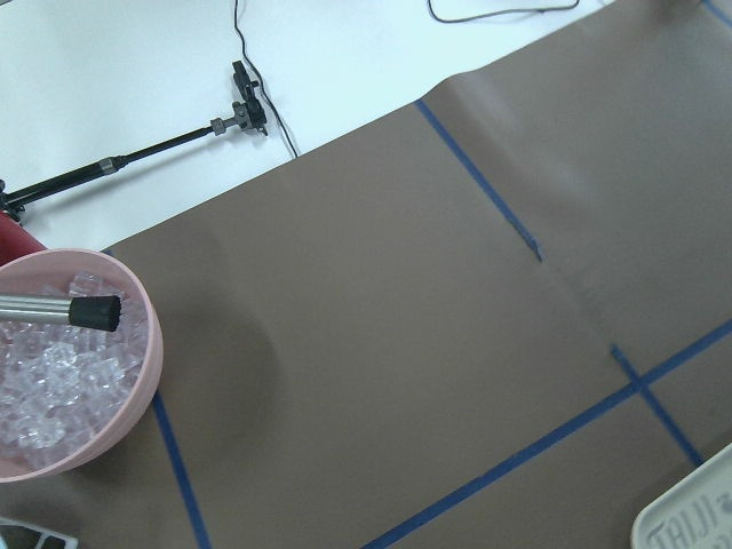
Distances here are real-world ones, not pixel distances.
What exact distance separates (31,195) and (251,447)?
0.40m

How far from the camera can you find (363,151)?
618 millimetres

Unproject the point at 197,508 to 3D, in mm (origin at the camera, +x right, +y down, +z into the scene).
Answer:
(-147, 201, 462)

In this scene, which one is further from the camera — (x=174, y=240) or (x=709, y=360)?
(x=174, y=240)

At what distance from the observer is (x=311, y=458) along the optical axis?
47.5 centimetres

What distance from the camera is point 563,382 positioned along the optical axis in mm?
490

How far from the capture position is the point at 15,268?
480mm

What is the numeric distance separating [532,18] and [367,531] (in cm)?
65.7

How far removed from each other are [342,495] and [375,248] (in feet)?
0.80

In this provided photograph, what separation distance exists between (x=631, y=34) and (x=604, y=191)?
248mm

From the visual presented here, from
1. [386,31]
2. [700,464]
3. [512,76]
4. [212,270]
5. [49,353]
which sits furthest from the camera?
[386,31]

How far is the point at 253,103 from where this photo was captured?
0.67 metres

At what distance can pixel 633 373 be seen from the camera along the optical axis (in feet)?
1.61

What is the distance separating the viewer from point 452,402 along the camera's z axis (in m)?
0.49

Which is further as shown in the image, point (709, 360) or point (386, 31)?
point (386, 31)

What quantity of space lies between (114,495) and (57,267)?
0.699 ft

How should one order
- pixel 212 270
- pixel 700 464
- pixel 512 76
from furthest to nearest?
pixel 512 76
pixel 212 270
pixel 700 464

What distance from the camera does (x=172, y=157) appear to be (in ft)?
2.13

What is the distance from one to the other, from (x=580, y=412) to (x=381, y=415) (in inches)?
7.04

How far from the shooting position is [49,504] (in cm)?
46.9

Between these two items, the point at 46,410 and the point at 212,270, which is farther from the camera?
the point at 212,270

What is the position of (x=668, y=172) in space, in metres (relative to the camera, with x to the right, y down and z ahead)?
(0.330, -0.115, 0.581)

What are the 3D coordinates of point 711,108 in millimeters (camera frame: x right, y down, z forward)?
(401, -197, 614)
